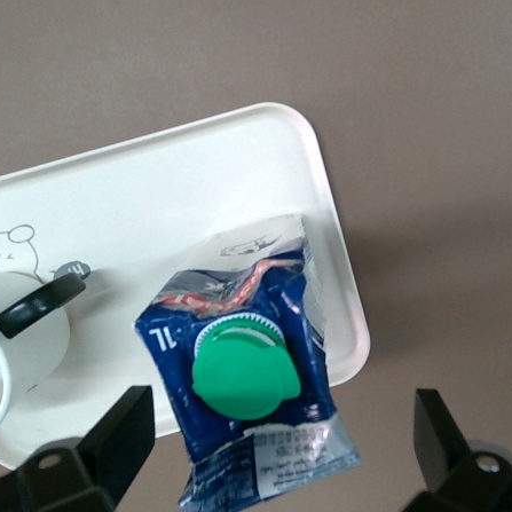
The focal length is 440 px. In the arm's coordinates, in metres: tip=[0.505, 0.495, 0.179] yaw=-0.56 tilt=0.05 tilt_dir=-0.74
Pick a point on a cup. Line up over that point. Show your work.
Cup: at (8, 320)
Where the gripper would land: (288, 400)
Gap right in the picture ≈ -0.164 m
Gap up in the picture ≈ 0.002 m
Picture right, in the arm's axes = (cos(yaw), sin(yaw)) = (cos(-0.56), sin(-0.56)) = (0.847, -0.531)
Picture up, in the arm's axes = (-sin(yaw), cos(yaw)) = (0.531, 0.847)
Move = gap right × picture right + gap up × picture up = -0.164 × (0.847, -0.531) + 0.002 × (0.531, 0.847) = (-0.138, 0.089) m
Goal = tip + move = (0.505, 0.495) + (-0.138, 0.089) = (0.367, 0.584) m
Distance to move = √((-0.138)² + 0.089²) = 0.164 m
Lined up already (within 0.02 m)? 0.164 ≥ 0.02, so no
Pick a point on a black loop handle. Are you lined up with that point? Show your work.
Black loop handle: at (56, 293)
Where the gripper would land: (288, 400)
Gap right in the picture ≈ -0.146 m
Gap up in the picture ≈ 0.012 m
Picture right, in the arm's axes = (cos(yaw), sin(yaw)) = (cos(-0.56), sin(-0.56)) = (0.847, -0.531)
Picture up, in the arm's axes = (-sin(yaw), cos(yaw)) = (0.531, 0.847)
Move = gap right × picture right + gap up × picture up = -0.146 × (0.847, -0.531) + 0.012 × (0.531, 0.847) = (-0.117, 0.088) m
Goal = tip + move = (0.505, 0.495) + (-0.117, 0.088) = (0.388, 0.583) m
Distance to move = √((-0.117)² + 0.088²) = 0.146 m
Lined up (within 0.02 m)? 0.146 ≥ 0.02, so no
